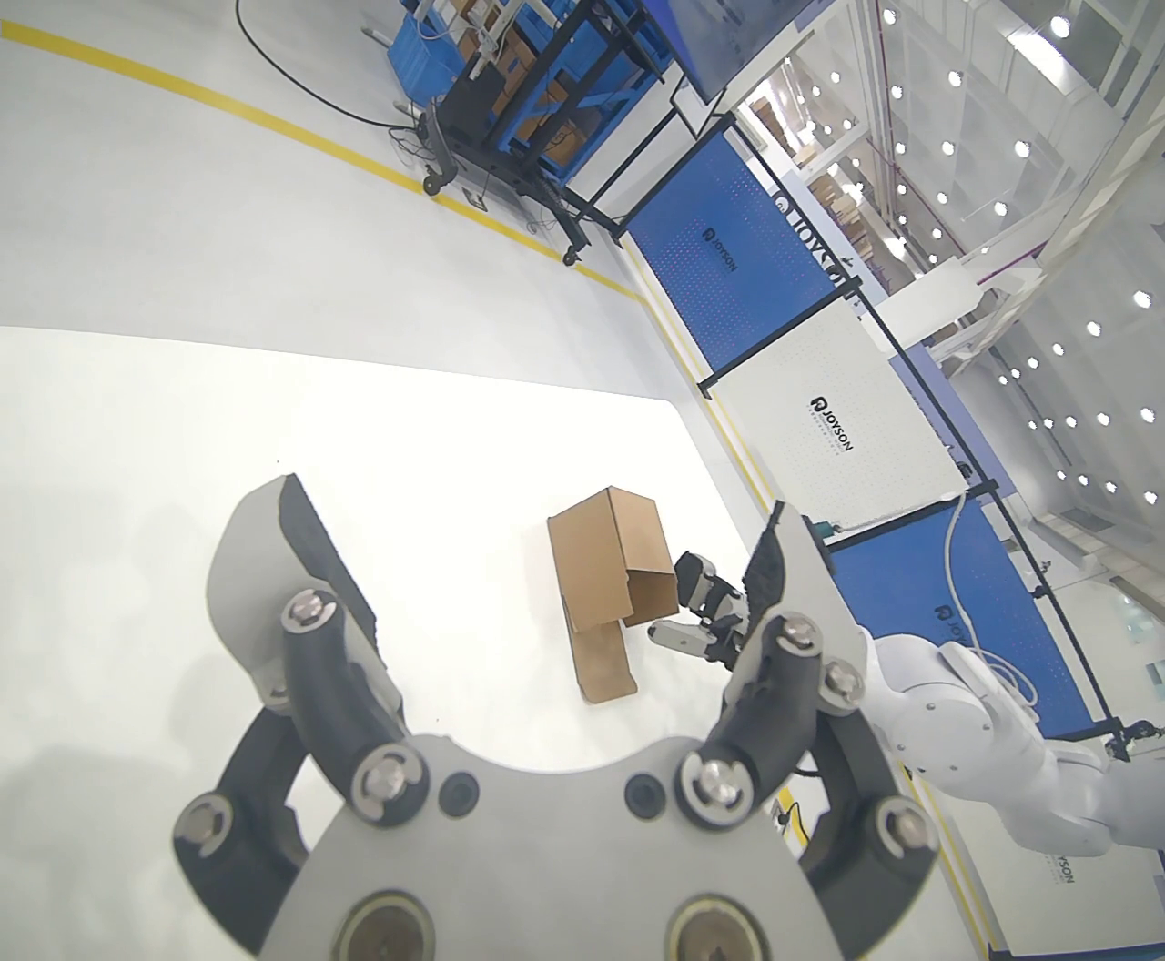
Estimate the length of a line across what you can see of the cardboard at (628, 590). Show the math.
True size ≈ 10.9 cm
Edge pixels: (563, 603), (675, 581)
Apparent size = √((675 − 563)² + (603 − 581)²) = 114 px
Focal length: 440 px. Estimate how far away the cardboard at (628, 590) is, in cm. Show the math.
Distance = focal length × true size / apparent size = 440 × 10.9 / 114 = 42.1 cm
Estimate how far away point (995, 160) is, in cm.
355.4
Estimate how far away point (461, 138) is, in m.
1.98
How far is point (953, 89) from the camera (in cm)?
339.4
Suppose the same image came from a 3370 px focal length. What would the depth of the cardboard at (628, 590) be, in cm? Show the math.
Distance = focal length × true size / apparent size = 3370 × 10.9 / 114 = 322.2 cm
